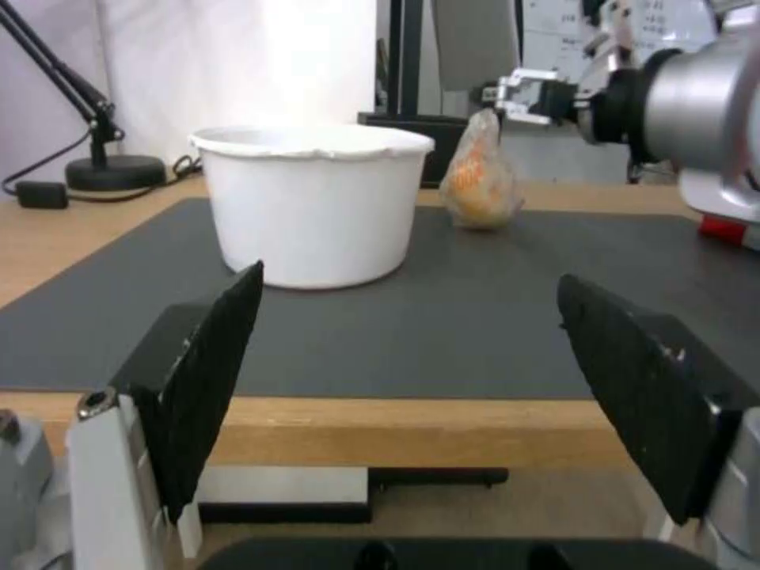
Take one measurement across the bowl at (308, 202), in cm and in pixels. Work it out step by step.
Physical span ≈ 18.3 cm
Opposite edges: (210, 200), (415, 205)
Apparent span = √((415 − 210)² + (205 − 200)²) = 205 px
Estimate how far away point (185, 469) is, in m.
0.085
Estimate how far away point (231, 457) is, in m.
0.228
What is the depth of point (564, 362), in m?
0.269
